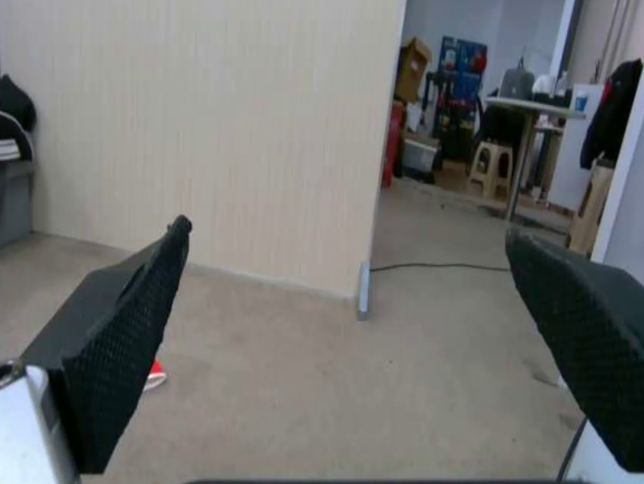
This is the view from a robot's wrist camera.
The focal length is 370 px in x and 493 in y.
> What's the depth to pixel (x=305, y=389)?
88 cm.
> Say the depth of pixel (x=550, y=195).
421 cm.
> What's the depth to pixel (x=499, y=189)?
440 cm.
